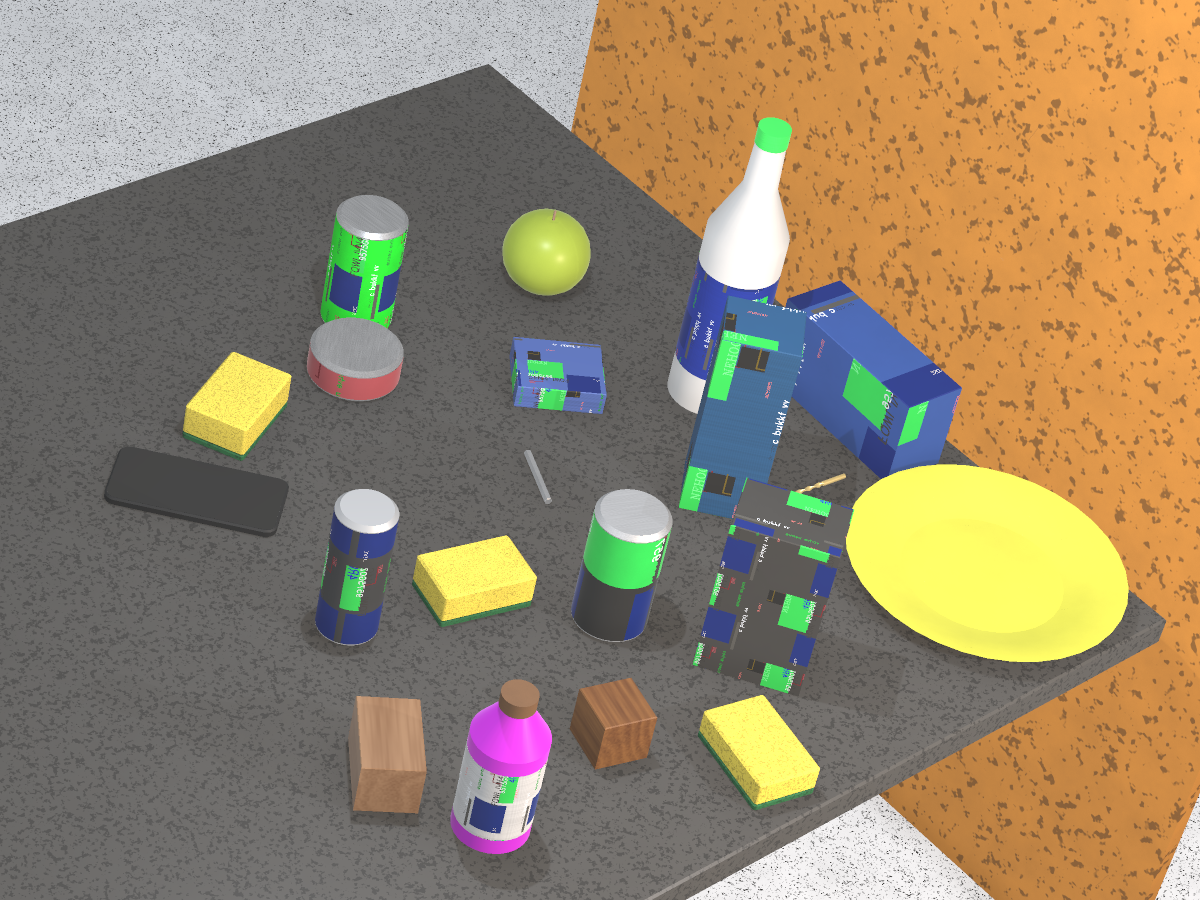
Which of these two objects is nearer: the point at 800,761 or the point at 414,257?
the point at 800,761

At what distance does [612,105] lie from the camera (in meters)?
3.635

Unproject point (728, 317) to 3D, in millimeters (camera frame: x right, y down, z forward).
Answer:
(111, -114, 2930)

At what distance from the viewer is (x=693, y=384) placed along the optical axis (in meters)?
3.117

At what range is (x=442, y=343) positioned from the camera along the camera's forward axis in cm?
314.5

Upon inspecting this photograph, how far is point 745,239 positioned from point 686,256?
309mm

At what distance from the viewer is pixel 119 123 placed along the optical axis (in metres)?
4.360

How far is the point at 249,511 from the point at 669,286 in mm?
560

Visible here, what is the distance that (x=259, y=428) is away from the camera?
2979 mm

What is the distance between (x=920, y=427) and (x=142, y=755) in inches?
31.82

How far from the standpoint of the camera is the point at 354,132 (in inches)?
132.93

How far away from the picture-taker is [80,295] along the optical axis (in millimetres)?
3104

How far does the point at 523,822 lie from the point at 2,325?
73.9 cm

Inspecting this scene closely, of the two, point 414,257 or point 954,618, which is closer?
point 954,618

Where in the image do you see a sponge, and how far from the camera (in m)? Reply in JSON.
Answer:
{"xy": [236, 406], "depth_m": 2.966}

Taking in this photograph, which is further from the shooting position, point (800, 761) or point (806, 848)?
point (806, 848)

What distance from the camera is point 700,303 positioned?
10.066 feet

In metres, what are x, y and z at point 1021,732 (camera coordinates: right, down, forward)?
(0.430, 0.288, 3.466)
